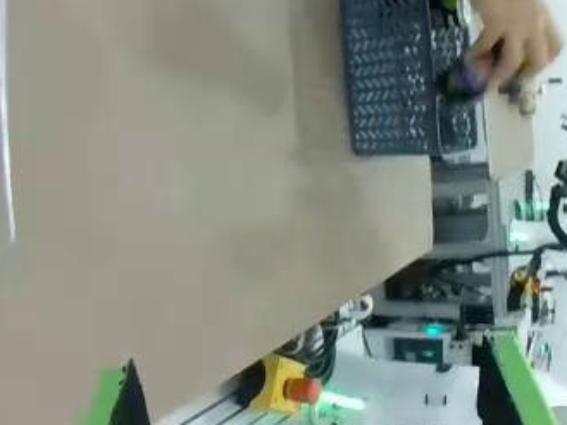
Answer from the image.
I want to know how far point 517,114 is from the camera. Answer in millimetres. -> 2798 mm.
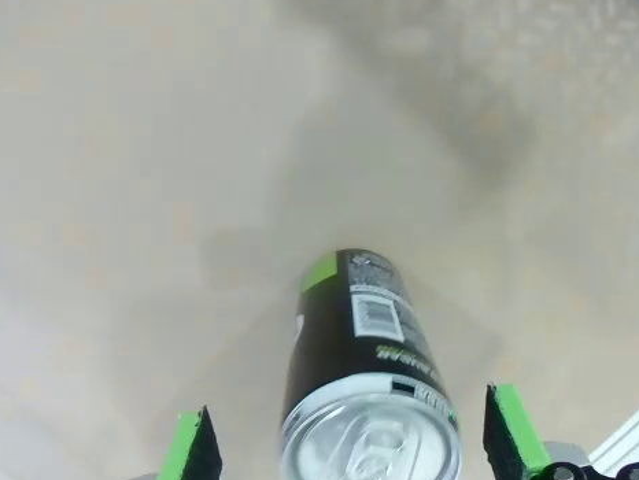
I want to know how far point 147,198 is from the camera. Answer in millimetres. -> 248 mm.
